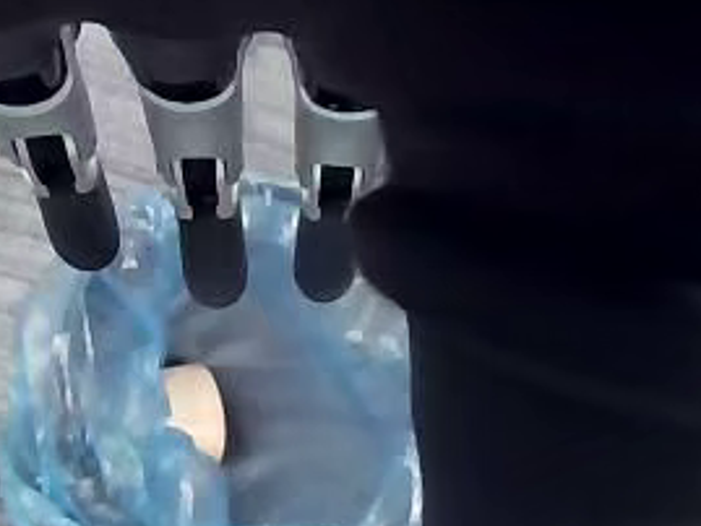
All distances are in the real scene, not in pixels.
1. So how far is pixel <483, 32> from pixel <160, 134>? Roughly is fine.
10 cm
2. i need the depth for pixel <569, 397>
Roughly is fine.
6 cm
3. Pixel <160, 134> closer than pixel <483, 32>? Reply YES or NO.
NO
